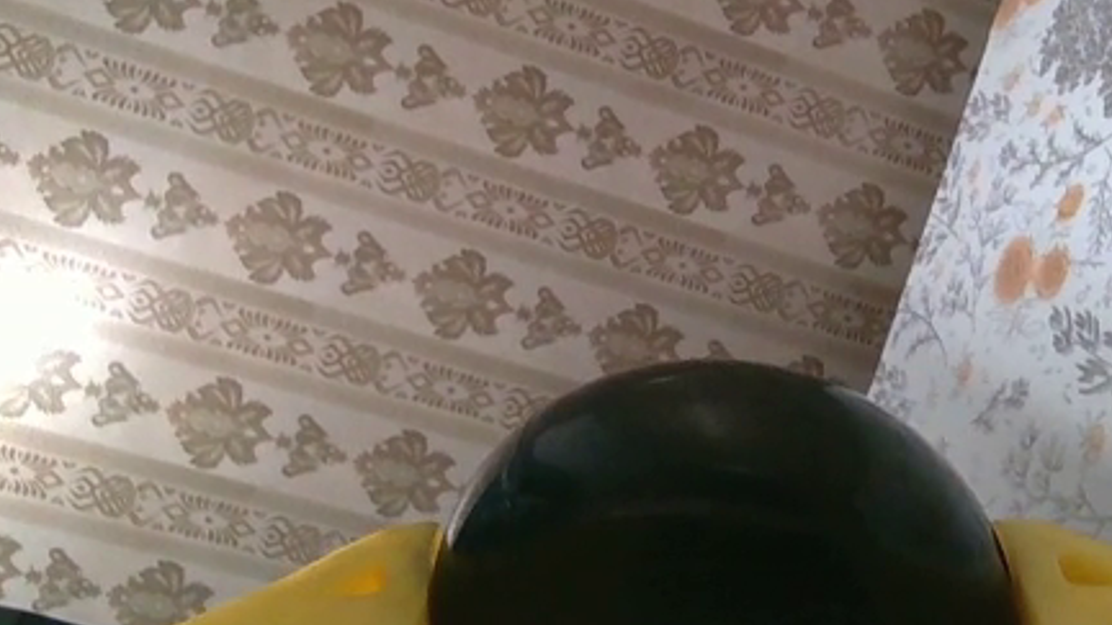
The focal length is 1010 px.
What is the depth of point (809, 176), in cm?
77.1
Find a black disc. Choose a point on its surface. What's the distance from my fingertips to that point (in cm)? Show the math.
Where the fingertips would meet: pixel (720, 582), depth ≈ 9.3 cm
Black disc: pixel (719, 592), depth ≈ 7.4 cm
Forward = object depth − fingertip depth = 7.4 − 9.3 = -1.9 cm
Right of the fingertips ≈ 0.0 cm
Down from the fingertips ≈ -0.6 cm
Total distance = √(forward² + right² + down²) = √((-1.9)² + 0.0² + (-0.6)²) = 2.0 cm
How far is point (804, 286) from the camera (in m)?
0.777
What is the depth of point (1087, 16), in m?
0.578
